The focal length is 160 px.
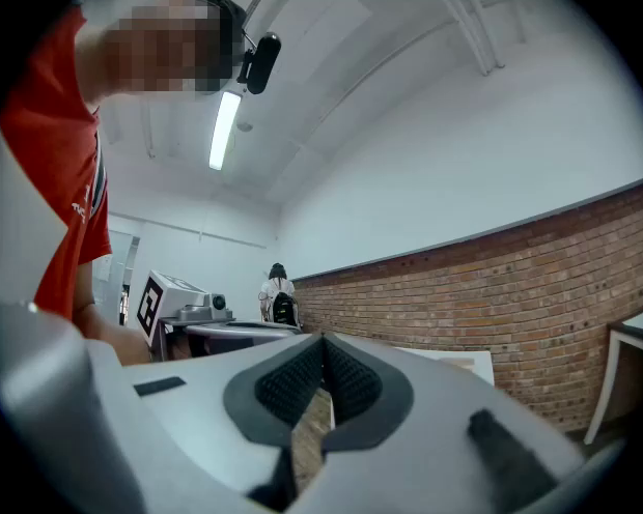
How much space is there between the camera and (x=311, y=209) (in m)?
2.37

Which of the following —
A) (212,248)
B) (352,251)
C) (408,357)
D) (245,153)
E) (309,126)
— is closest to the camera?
(408,357)

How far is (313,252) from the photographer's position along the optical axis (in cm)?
210.7

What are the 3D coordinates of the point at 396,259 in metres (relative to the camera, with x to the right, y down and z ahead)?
(0.661, 0.024, 1.302)

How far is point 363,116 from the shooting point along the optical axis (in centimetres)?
156.9

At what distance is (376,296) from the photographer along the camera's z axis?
139.4 cm

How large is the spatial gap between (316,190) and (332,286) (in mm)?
1498

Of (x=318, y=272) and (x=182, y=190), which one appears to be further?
(x=182, y=190)

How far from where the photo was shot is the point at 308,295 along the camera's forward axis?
89.70 inches

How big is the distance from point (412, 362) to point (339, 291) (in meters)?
1.78

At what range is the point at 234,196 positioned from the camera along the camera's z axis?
116.39 inches

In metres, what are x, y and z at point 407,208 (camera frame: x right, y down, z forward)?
(0.687, -0.387, 1.140)

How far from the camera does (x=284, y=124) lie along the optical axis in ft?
5.67

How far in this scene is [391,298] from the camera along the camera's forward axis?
1273 mm

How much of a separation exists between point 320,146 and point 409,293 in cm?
225.6

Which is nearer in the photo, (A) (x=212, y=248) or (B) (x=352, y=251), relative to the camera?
(B) (x=352, y=251)

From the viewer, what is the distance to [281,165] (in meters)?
2.43

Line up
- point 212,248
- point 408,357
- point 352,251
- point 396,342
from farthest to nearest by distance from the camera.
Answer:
point 212,248
point 352,251
point 396,342
point 408,357

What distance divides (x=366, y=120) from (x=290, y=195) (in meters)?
2.01

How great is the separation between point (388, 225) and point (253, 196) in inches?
117.93

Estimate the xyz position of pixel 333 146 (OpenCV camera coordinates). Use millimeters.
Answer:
(178, -1646, 2045)

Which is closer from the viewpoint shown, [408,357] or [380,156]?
[408,357]

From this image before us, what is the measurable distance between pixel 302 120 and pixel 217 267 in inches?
107.71
